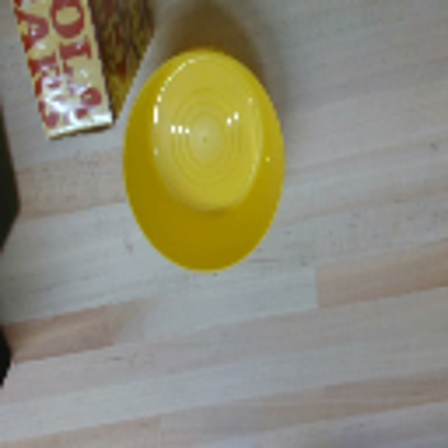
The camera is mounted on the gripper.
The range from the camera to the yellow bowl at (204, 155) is 33.5cm.
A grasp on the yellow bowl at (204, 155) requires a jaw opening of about 11.3cm.
